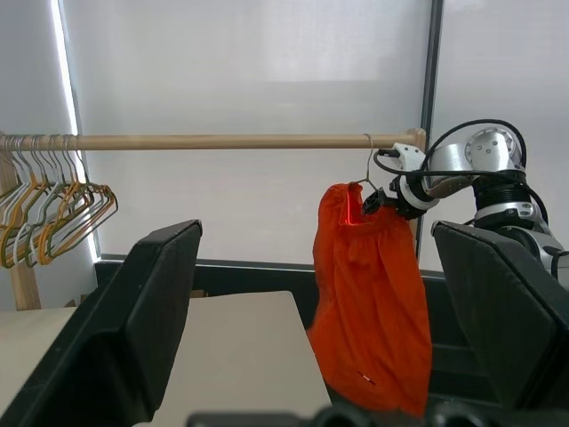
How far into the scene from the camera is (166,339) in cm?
7.7

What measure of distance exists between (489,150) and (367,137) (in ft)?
0.750

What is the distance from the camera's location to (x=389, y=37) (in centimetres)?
105.0

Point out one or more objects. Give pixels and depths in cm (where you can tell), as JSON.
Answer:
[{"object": "orange shorts", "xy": [368, 294], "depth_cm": 62.7}, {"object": "wire hanger", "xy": [367, 175]}, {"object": "wooden rail", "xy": [222, 141], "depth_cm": 65.3}]

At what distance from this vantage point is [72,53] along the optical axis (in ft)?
3.742

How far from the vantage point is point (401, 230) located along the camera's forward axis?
59.1cm

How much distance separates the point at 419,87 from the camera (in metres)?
1.082

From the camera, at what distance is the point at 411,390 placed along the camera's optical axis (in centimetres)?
61.3

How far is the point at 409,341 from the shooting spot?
0.609 m

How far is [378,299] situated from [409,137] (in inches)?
11.46

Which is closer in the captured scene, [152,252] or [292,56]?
[152,252]

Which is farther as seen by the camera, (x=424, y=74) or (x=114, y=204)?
(x=424, y=74)

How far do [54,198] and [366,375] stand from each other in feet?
2.143

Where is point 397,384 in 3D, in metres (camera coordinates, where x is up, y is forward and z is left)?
(-0.309, 0.620, -0.206)

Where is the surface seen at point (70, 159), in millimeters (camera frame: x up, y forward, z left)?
(98, 649, 395)

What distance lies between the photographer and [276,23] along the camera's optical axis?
1061mm

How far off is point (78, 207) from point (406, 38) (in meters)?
0.997

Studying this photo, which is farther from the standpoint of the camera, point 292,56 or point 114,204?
point 292,56
